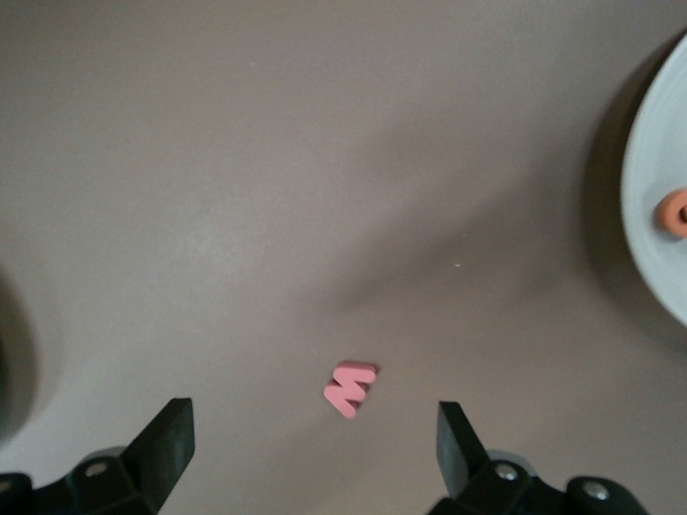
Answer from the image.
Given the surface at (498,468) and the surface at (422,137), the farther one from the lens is the surface at (422,137).
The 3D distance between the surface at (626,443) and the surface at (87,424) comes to 359 millimeters.
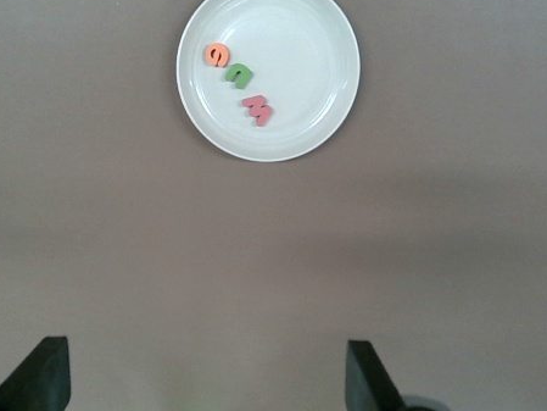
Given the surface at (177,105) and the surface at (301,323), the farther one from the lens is the surface at (301,323).
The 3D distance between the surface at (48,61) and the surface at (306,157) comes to 316 millimeters.
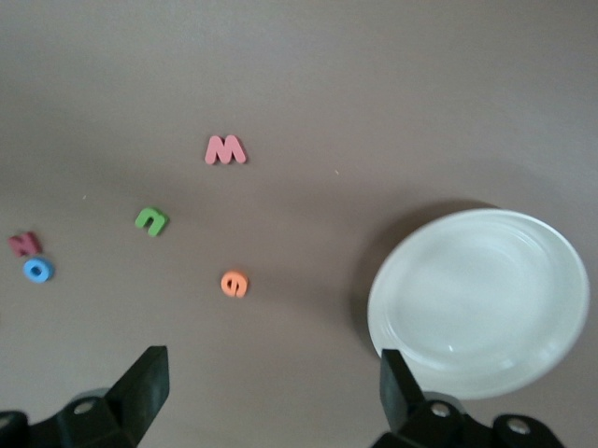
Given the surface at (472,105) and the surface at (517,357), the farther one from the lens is the surface at (517,357).
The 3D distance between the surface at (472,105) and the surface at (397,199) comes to 100 millimeters.
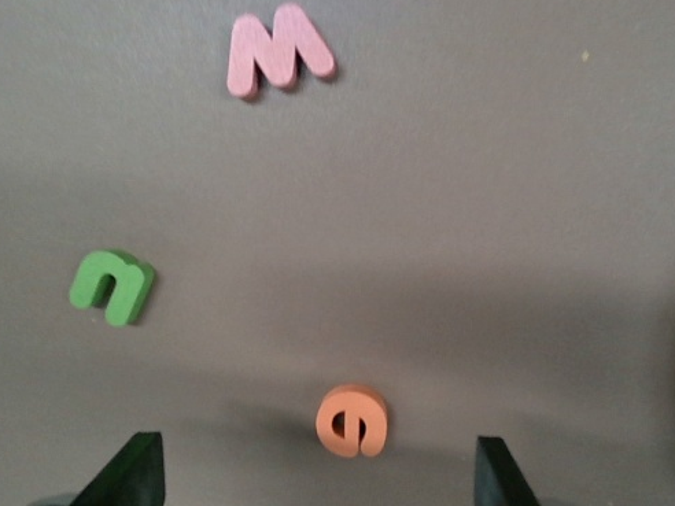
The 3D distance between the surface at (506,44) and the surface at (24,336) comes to 204 millimeters.
